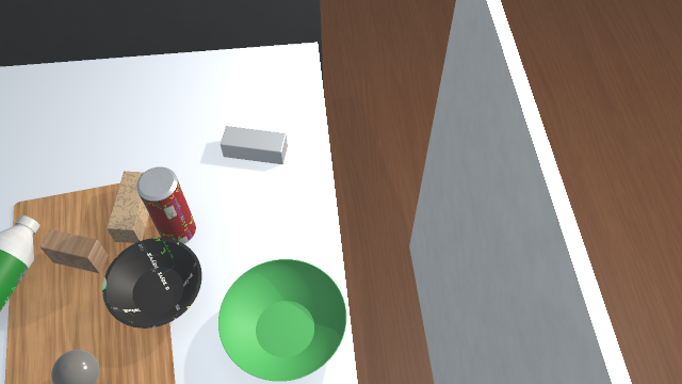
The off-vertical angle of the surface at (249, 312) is 55 degrees.
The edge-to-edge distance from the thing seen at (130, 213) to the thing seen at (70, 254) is 2.3 centimetres.
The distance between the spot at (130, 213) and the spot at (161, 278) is 10.5 centimetres.
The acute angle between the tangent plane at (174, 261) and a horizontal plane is 49 degrees.
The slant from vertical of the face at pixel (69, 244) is 90 degrees.
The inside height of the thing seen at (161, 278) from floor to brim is 3.2 centimetres.
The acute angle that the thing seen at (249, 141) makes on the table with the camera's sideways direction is 9 degrees.
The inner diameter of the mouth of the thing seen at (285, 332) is 16.5 centimetres.
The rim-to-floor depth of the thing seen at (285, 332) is 4.3 centimetres.
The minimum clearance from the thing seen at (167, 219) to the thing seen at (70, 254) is 7.8 centimetres.
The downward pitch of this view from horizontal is 58 degrees.
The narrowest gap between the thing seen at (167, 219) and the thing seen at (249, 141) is 11.9 centimetres.
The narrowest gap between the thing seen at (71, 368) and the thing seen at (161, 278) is 5.1 centimetres.
